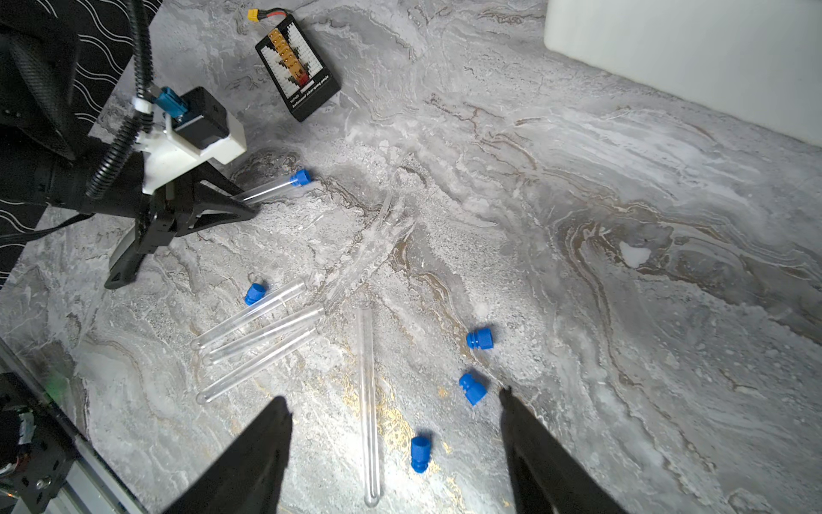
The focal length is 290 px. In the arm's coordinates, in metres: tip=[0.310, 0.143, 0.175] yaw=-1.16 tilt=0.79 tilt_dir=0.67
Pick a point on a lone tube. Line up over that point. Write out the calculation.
Lone tube: pixel (368, 410)
Going straight down, the gripper lands at: (448, 373)
Error right in the image ≈ -0.073 m
Error up in the image ≈ -0.030 m
Image right, in the arm's axes = (cos(yaw), sin(yaw)) = (cos(-1.16), sin(-1.16)) = (0.399, -0.917)
Image up, in the arm's axes = (-sin(yaw), cos(yaw)) = (0.917, 0.399)
Move = error right × image right + error up × image up = -0.073 × (0.399, -0.917) + (-0.030) × (0.917, 0.399) = (-0.057, 0.055) m
Goal = tip + move = (0.310, 0.143) + (-0.057, 0.055) = (0.253, 0.198) m
Length of the move = √((-0.057)² + 0.055²) = 0.079 m
Already lined up (within 0.02 m)? 0.079 ≥ 0.02, so no
